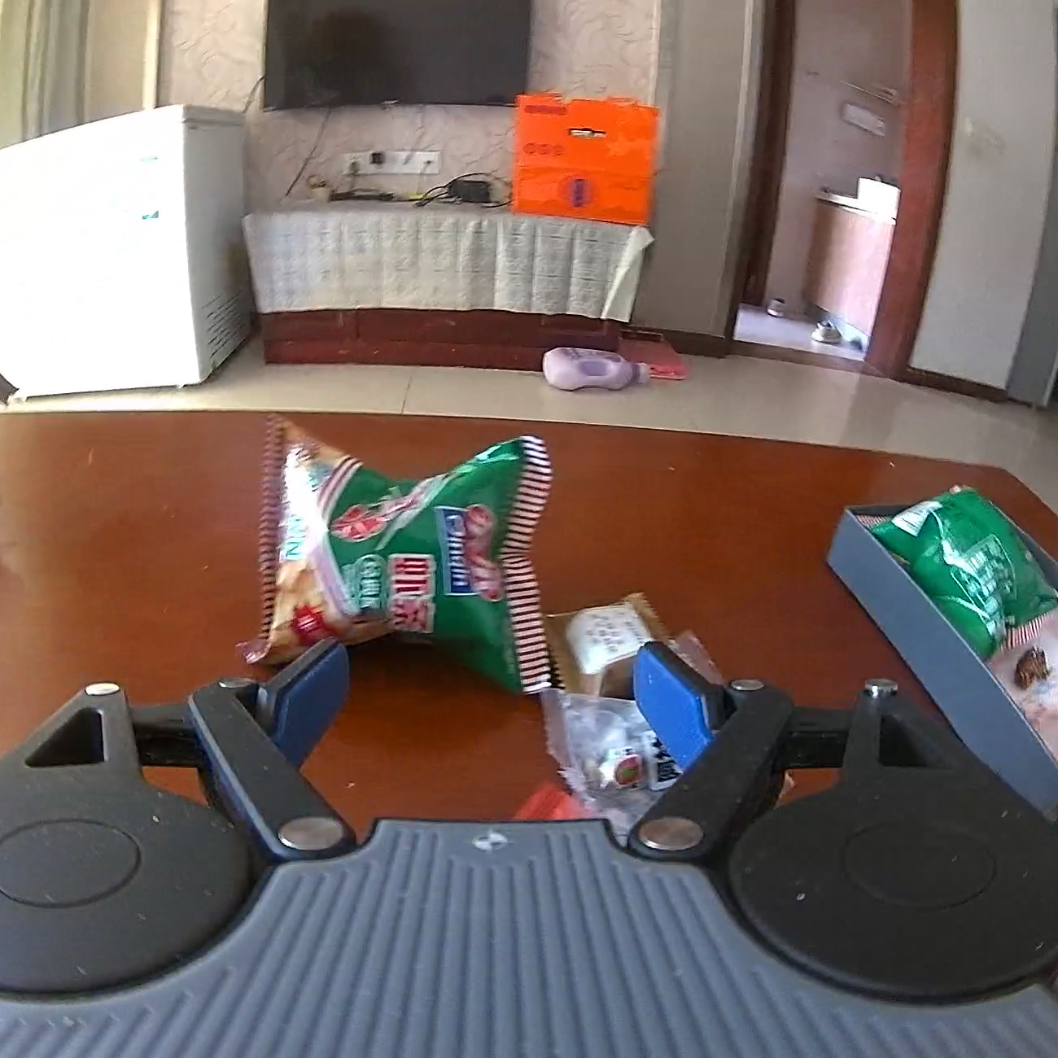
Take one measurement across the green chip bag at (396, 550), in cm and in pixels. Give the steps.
Actual span: about 12.0 cm
Endpoints: (262, 536), (530, 564)
Span in the image = sqrt((530 - 262)^2 + (564 - 536)^2) = 269 px
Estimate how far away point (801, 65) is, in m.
2.54
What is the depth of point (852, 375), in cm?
230.8
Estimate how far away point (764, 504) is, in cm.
41.3
